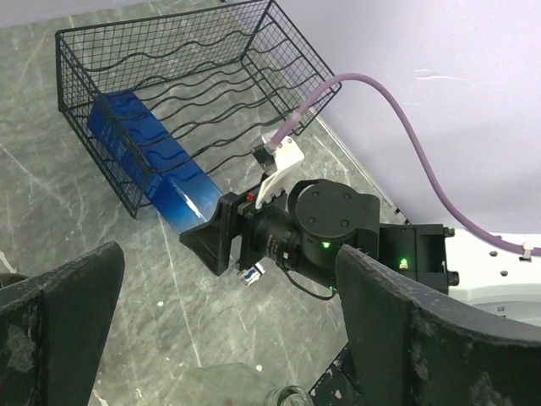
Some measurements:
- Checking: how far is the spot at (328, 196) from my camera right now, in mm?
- Somewhere near 320 mm.
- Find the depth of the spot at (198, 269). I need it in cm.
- Around 51.1 cm.
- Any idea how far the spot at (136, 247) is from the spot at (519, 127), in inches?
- Around 24.2 in, point to point.
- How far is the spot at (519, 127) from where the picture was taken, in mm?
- 605 mm, roughly.
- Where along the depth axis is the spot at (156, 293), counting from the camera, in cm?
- Around 47.0 cm.
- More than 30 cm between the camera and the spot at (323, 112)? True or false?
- true
